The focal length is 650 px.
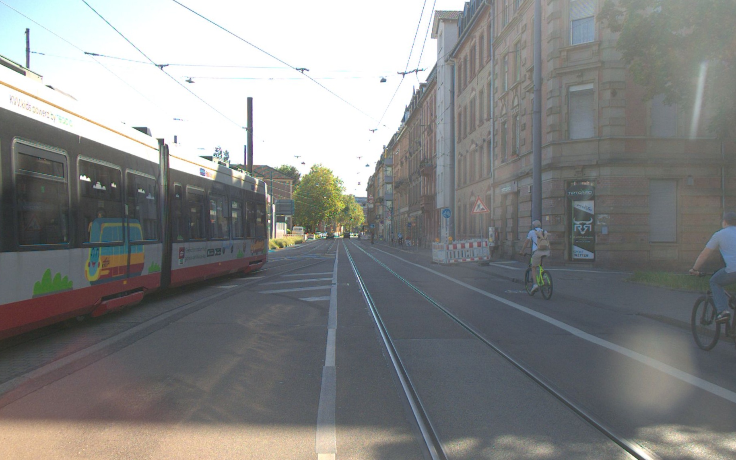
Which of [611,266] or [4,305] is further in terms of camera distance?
[611,266]

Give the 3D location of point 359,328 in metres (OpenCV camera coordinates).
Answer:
(-0.13, 1.50, 10.43)

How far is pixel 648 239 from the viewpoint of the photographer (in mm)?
25115

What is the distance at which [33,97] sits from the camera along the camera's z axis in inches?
318

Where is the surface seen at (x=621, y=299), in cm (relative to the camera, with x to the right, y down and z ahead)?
(579, 152, 1478)

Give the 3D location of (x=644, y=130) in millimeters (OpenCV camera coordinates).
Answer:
(10719, -3654, 25074)

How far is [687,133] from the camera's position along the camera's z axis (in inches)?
990

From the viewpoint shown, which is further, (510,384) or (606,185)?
(606,185)

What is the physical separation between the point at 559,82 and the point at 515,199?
798 centimetres

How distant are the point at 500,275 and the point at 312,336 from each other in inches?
601

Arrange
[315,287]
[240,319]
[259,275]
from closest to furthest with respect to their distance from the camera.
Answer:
1. [240,319]
2. [315,287]
3. [259,275]

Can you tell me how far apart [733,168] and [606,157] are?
17.0 feet

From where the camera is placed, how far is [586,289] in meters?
17.3

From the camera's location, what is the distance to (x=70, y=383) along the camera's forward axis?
255 inches

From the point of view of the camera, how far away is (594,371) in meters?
7.29

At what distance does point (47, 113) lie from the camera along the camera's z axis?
27.6 ft

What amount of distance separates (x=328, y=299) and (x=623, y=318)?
20.5 ft

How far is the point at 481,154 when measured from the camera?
4110 cm

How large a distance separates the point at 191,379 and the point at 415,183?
70.0 metres

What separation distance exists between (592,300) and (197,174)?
9.83 m

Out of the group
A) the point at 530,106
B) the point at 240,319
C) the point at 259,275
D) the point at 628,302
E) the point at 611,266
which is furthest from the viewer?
the point at 530,106

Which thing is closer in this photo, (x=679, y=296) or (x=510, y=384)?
(x=510, y=384)

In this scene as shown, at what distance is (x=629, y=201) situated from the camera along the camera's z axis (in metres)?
25.1
